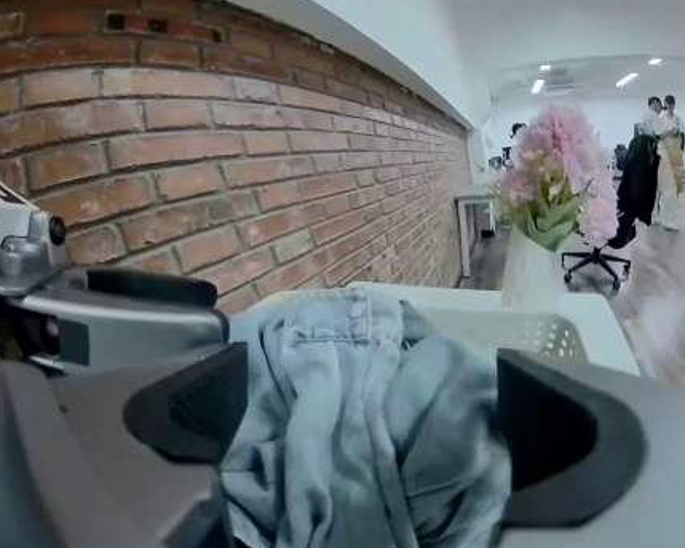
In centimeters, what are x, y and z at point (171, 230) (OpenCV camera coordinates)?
(-27.0, -5.9, 34.2)

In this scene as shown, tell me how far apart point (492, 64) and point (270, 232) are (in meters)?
3.164

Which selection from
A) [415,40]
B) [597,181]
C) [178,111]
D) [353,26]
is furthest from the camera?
[415,40]

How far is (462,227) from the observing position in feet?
5.910

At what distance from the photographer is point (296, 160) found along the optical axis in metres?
0.518

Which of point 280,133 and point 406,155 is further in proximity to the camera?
point 406,155

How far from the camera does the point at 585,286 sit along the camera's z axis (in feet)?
4.262

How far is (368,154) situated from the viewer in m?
0.746

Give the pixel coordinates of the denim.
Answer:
(353, 467)

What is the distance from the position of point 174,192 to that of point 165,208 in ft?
0.098

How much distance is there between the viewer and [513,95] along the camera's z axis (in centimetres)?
297.4

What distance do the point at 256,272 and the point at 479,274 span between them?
1999 mm

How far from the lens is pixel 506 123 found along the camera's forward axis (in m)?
3.294

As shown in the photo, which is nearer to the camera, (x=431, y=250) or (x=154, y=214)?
(x=154, y=214)

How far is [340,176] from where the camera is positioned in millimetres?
647

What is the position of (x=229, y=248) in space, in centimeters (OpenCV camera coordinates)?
(-20.6, -4.2, 42.3)

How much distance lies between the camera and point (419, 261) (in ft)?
3.710

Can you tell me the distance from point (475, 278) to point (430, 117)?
1.354 m
